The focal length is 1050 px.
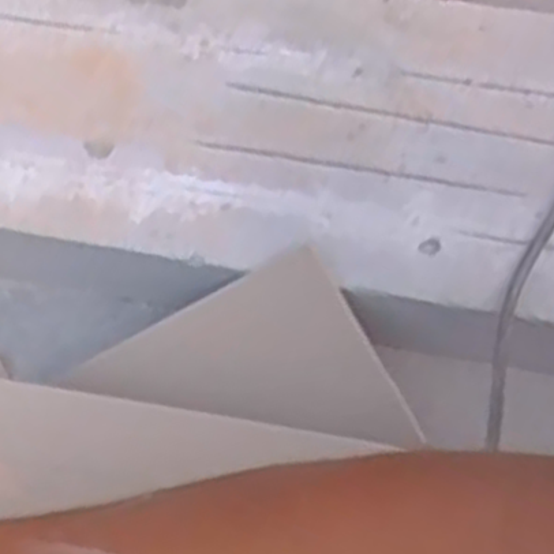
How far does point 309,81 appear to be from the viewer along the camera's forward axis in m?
0.607

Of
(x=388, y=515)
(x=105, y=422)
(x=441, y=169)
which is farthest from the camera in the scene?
(x=441, y=169)

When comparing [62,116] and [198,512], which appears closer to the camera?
[198,512]

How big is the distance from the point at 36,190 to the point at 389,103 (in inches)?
8.07

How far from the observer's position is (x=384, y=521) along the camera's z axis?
30.0 centimetres

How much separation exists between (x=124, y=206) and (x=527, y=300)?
0.720 ft

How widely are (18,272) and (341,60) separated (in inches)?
9.03

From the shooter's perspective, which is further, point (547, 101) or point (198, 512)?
point (547, 101)

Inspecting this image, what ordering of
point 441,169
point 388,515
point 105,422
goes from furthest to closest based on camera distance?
point 441,169, point 105,422, point 388,515

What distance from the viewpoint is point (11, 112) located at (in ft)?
1.967

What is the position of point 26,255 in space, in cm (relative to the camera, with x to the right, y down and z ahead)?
(-15.1, -1.3, 62.6)

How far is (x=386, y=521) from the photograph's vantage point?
0.299 metres

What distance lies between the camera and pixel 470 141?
23.45 inches

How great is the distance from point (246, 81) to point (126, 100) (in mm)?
71

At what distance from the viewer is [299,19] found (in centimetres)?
62.7

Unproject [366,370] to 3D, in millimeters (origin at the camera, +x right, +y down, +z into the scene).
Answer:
(46, 49, 556)

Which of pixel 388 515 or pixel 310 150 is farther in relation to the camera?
pixel 310 150

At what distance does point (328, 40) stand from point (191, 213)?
0.454 ft

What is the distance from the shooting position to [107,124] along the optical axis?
0.599m

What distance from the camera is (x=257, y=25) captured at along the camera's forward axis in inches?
24.57

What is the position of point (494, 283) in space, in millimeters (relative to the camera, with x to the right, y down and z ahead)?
(113, 3, 560)

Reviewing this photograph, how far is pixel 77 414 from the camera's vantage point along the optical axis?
51.6 centimetres

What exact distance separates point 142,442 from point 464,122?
256 mm
